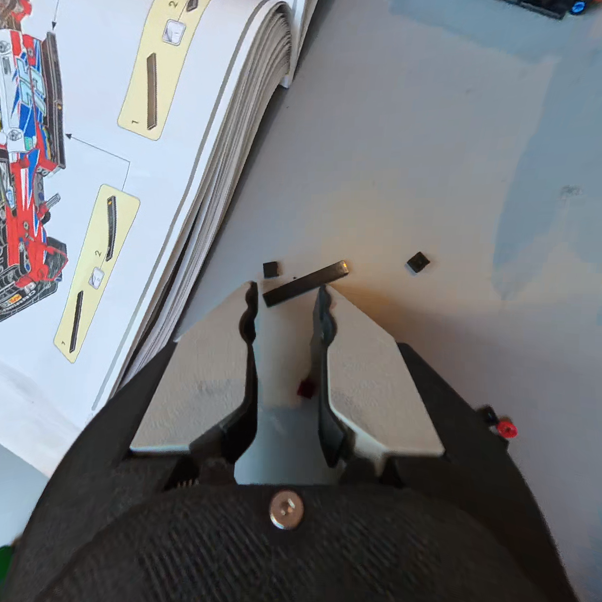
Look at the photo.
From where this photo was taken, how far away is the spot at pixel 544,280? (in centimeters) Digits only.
15.0

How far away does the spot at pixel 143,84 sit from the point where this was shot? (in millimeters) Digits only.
130

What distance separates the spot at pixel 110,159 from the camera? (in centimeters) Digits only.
13.5

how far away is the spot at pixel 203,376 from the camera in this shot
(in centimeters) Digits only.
7.9

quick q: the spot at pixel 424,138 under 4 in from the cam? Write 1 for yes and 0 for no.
0

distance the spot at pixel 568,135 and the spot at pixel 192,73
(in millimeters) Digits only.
191

